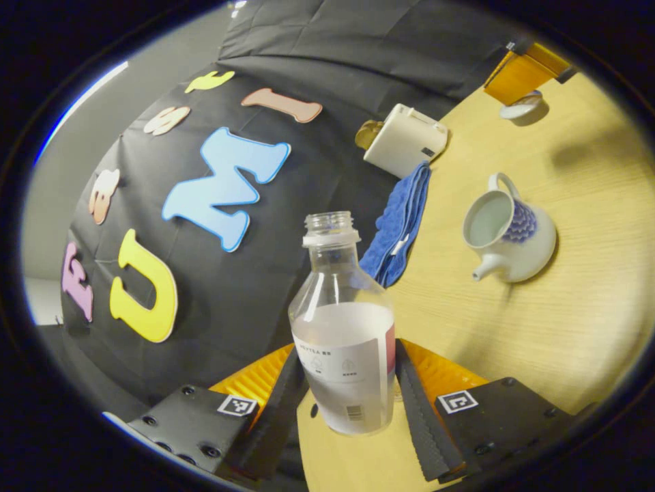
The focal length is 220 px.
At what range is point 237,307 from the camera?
52.9 centimetres

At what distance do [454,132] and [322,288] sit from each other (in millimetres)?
609

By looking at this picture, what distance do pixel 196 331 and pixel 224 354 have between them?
0.354 feet

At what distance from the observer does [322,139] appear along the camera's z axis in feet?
2.08

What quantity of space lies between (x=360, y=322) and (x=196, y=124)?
901 millimetres

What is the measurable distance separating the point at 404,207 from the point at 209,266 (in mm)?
535

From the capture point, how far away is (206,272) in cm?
52.8

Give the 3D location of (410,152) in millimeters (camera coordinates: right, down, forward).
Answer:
(215, -283, 499)

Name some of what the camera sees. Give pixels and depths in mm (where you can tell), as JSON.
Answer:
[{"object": "teapot", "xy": [509, 232], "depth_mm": 124}, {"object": "table", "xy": [587, 328]}, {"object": "water bottle", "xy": [345, 328]}]

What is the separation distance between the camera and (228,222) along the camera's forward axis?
0.56m

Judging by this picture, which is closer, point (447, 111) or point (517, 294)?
point (517, 294)

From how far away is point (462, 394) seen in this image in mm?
53

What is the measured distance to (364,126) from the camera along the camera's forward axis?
52.1 cm

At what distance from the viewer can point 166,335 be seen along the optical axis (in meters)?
0.47

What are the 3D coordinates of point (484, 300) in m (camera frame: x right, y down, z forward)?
(0.174, 0.068, 0.190)

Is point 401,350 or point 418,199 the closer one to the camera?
point 401,350

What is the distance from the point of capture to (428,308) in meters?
0.29

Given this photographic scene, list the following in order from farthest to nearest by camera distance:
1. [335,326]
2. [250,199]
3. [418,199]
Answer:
[250,199] > [418,199] > [335,326]
